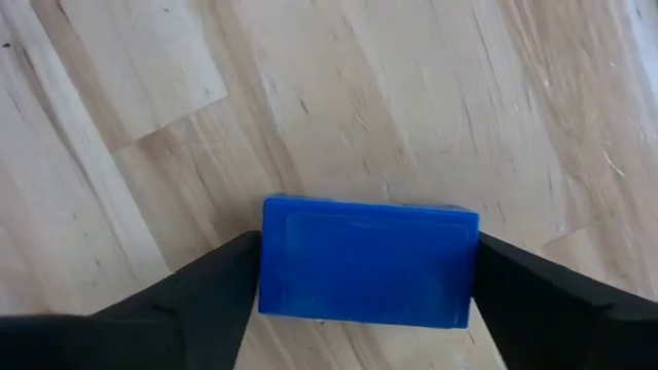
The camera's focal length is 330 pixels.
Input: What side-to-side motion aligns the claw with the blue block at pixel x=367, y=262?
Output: 2 mm to the left
